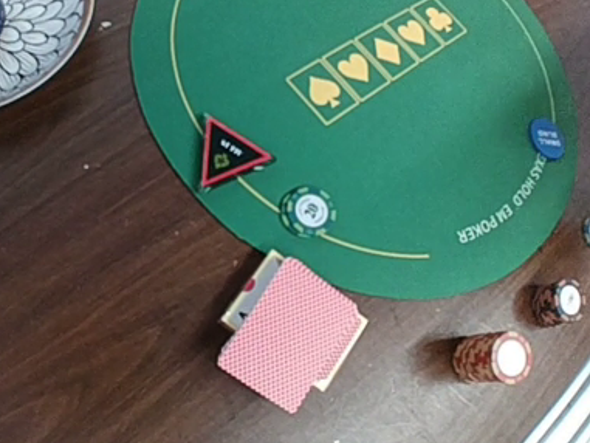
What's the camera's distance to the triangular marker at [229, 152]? 406 millimeters.
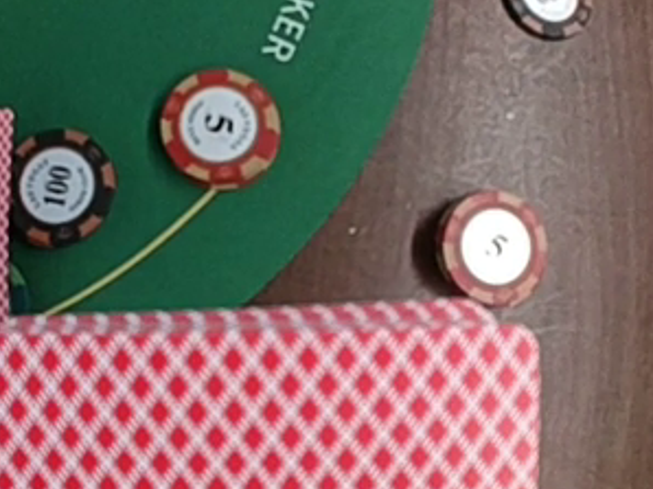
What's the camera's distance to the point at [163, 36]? 259 millimeters.
